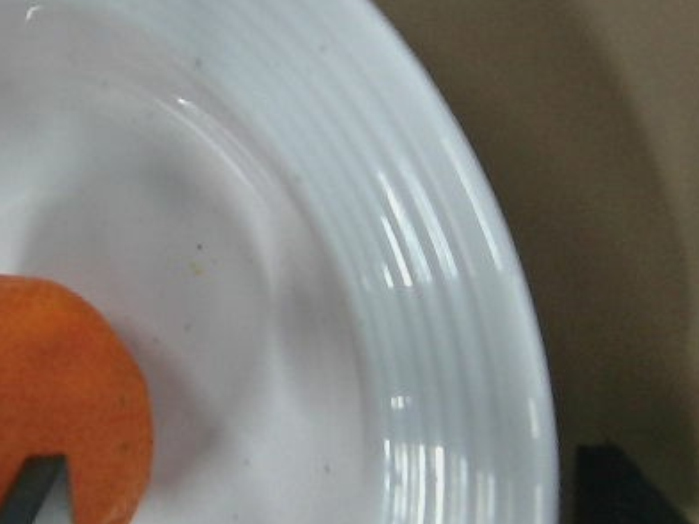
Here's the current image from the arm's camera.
The arm's lateral step to align the jaws with the plate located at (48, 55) is 5.5 cm left.
Ignoring sideways offset, the plate is ahead of the fingertips along the tool axis by 2.0 cm.
Looking through the wrist camera, the vertical separation between the gripper's forward line and the plate is 8.0 cm up.
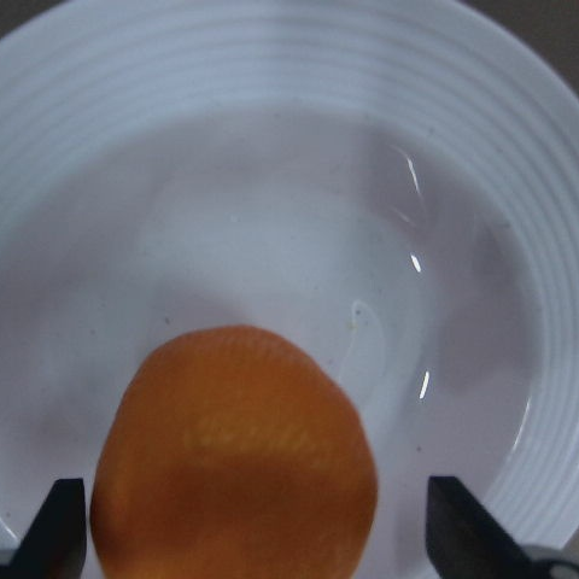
The arm's lateral step to align the jaws with the orange is 0.6 cm left.
Looking through the wrist camera, the vertical separation between the gripper's forward line and the plate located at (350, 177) is 8.8 cm up.
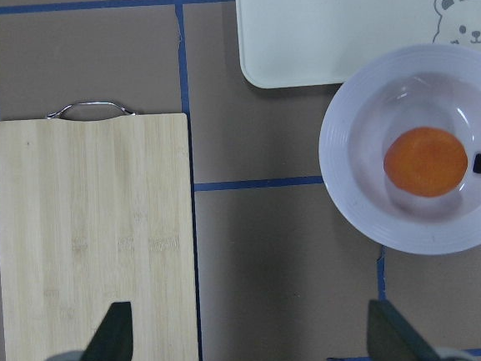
The arm's lateral step to align the jaws with the orange is 21.6 cm right.
Looking through the wrist camera, the vertical separation between the gripper's forward line and the round plate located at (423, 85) is 12.6 cm up.
